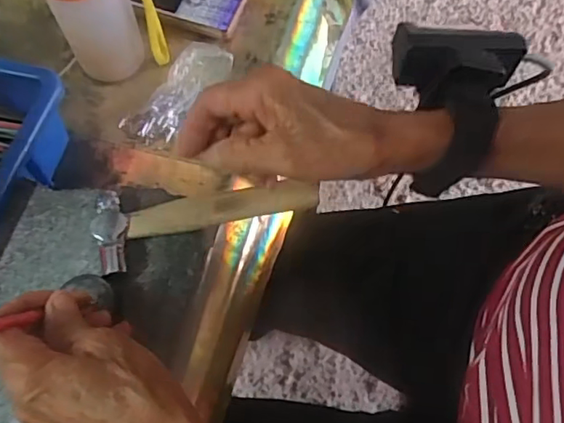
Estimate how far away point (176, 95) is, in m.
0.468
